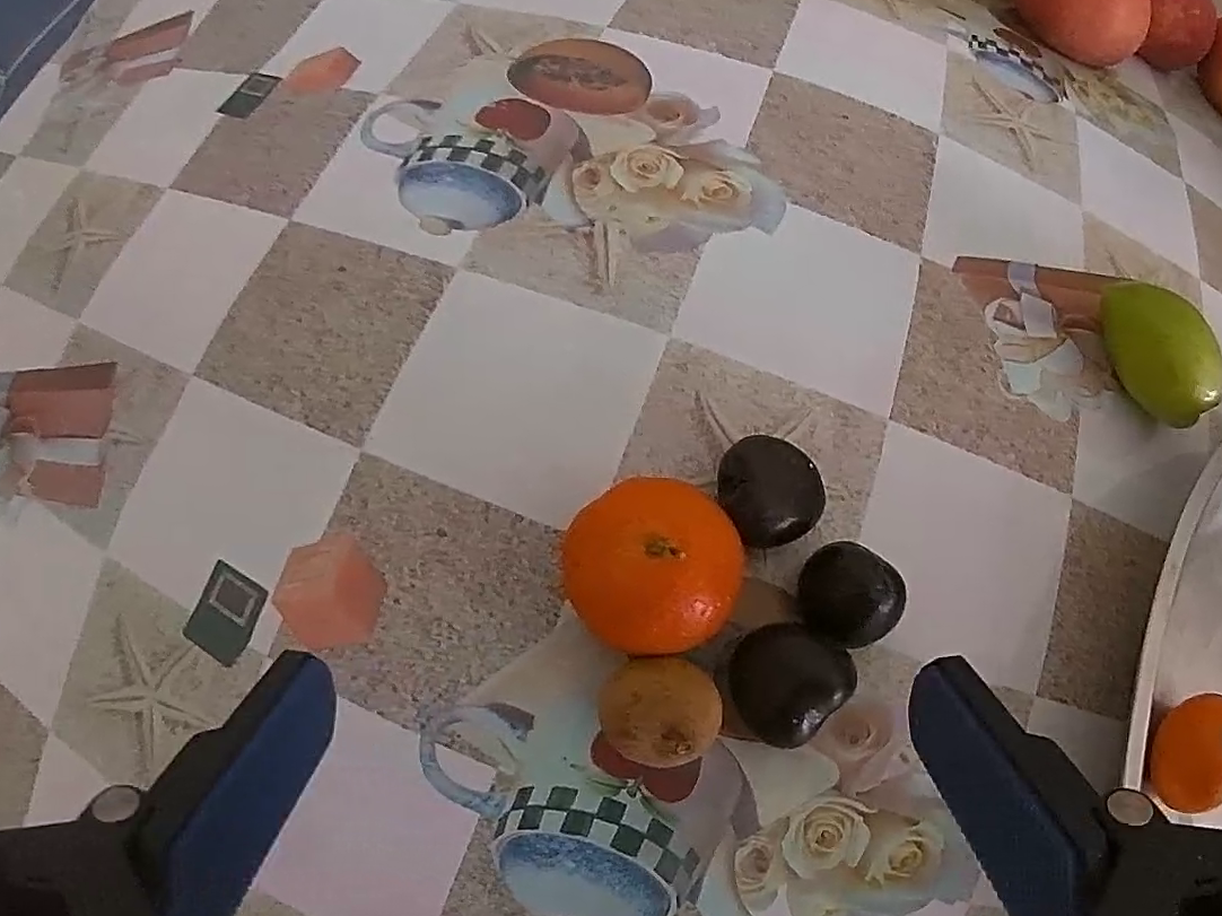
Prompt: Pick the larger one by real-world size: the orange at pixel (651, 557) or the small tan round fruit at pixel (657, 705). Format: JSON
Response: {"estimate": "orange"}

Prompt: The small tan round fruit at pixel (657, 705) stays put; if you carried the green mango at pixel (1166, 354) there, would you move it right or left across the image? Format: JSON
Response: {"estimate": "left"}

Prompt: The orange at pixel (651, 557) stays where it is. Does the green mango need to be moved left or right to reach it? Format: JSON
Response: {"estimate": "left"}

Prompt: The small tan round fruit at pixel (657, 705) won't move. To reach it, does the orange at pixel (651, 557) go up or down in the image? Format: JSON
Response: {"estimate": "down"}

